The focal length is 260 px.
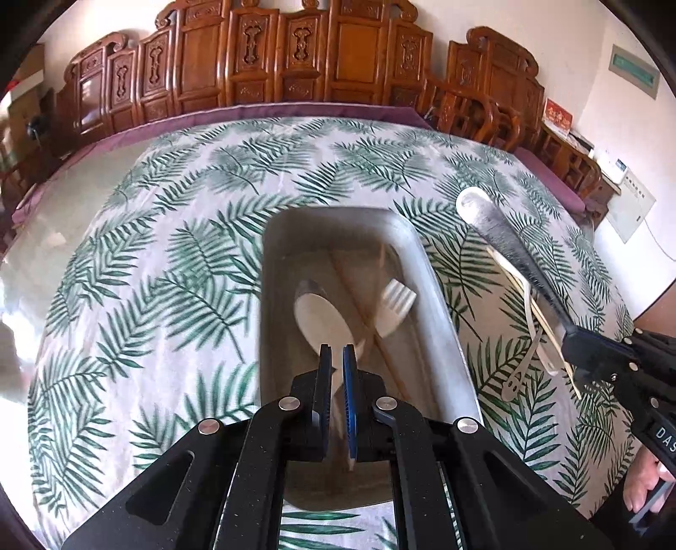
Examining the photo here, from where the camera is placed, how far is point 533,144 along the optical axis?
106.1 centimetres

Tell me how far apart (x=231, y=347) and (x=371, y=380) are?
13.3cm

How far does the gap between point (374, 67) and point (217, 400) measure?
1292mm

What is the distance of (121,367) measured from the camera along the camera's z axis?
0.521ft

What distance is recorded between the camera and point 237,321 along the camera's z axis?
201mm

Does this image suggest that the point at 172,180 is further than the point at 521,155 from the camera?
No

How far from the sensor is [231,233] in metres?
0.257

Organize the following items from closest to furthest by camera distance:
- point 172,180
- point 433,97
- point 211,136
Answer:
point 172,180
point 211,136
point 433,97

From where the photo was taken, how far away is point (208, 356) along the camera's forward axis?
0.592 ft

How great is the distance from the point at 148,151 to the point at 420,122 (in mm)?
986

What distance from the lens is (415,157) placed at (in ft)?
1.367

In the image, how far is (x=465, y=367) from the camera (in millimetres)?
139

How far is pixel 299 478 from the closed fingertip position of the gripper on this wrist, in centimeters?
9.2

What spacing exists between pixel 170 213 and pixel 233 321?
0.189m

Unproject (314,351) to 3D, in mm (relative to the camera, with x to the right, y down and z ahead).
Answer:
(-17, 48, 192)

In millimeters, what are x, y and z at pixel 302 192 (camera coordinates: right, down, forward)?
(-44, -119, 309)

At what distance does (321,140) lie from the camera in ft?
1.354

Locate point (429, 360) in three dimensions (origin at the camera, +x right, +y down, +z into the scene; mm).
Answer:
(72, 56, 189)

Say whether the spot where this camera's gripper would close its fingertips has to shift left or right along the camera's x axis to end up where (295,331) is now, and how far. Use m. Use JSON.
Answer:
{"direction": "left", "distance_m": 0.033}

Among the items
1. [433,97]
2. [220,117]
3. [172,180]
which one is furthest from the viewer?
[433,97]

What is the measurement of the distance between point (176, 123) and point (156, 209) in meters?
0.855

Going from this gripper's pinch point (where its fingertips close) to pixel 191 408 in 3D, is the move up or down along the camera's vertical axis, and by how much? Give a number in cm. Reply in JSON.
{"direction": "down", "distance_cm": 5.4}

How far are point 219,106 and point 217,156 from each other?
34.23 inches

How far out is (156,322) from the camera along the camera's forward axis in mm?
189

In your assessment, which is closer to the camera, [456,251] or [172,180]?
[456,251]

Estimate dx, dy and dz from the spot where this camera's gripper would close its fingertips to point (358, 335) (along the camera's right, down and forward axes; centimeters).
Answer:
(1.7, 0.3, 7.3)

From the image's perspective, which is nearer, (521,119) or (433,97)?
(521,119)
